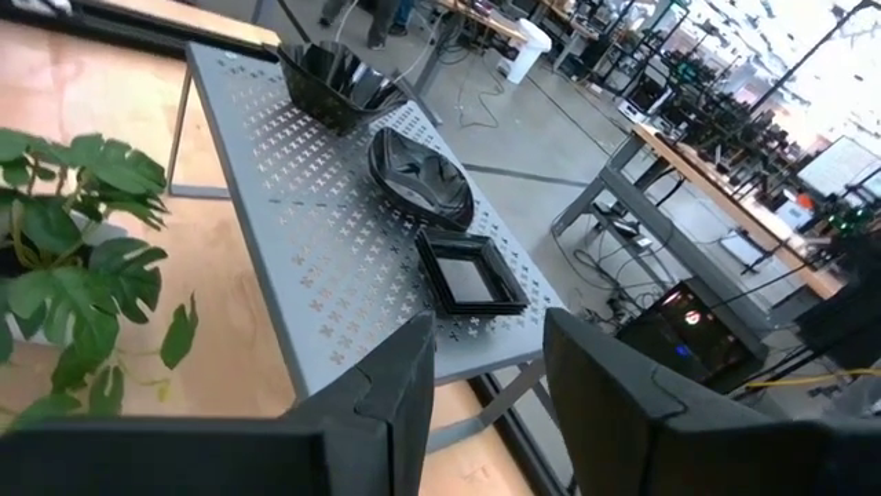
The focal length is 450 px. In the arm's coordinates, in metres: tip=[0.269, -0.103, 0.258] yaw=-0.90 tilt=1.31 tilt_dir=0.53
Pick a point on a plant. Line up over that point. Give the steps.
Plant: pixel (77, 284)
Going straight down, the gripper lands: below the image
Offset right in the image ≈ -0.148 m
Offset up in the image ≈ 0.100 m
Image right, in the arm's axes = (cos(yaw), sin(yaw)) = (cos(-0.90), sin(-0.90)) = (0.622, -0.783)
Image up, in the arm's axes = (-sin(yaw), cos(yaw)) = (0.783, 0.622)
Move = offset right × image right + offset up × image up = -0.148 × (0.622, -0.783) + 0.100 × (0.783, 0.622) = (-0.014, 0.178) m
Target = tip + move = (0.269, -0.103) + (-0.014, 0.178) = (0.255, 0.075) m
Length of the move = √((-0.014)² + 0.178²) = 0.179 m
Lined up before moving (within 0.02 m)? 0.179 ≥ 0.02, so no
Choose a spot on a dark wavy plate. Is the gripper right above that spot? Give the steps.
Dark wavy plate: pixel (423, 183)
Going straight down, the gripper lands: below the image
Offset right in the image ≈ 0.015 m
Offset up in the image ≈ 0.220 m
Image right, in the arm's axes = (cos(yaw), sin(yaw)) = (cos(-0.90), sin(-0.90)) = (0.622, -0.783)
Image up, in the arm's axes = (-sin(yaw), cos(yaw)) = (0.783, 0.622)
Move = offset right × image right + offset up × image up = 0.015 × (0.622, -0.783) + 0.220 × (0.783, 0.622) = (0.182, 0.125) m
Target = tip + move = (0.269, -0.103) + (0.182, 0.125) = (0.451, 0.022) m
Length of the move = √(0.182² + 0.125²) = 0.221 m
Lined up (within 0.02 m)? 0.221 ≥ 0.02, so no
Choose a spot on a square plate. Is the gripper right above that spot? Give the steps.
Square plate: pixel (475, 287)
Going straight down, the gripper lands: below the image
Offset right in the image ≈ 0.064 m
Offset up in the image ≈ 0.147 m
Image right, in the arm's axes = (cos(yaw), sin(yaw)) = (cos(-0.90), sin(-0.90)) = (0.622, -0.783)
Image up, in the arm's axes = (-sin(yaw), cos(yaw)) = (0.783, 0.622)
Move = offset right × image right + offset up × image up = 0.064 × (0.622, -0.783) + 0.147 × (0.783, 0.622) = (0.155, 0.041) m
Target = tip + move = (0.269, -0.103) + (0.155, 0.041) = (0.424, -0.062) m
Length of the move = √(0.155² + 0.041²) = 0.160 m
Lined up (within 0.02 m)? 0.160 ≥ 0.02, so no
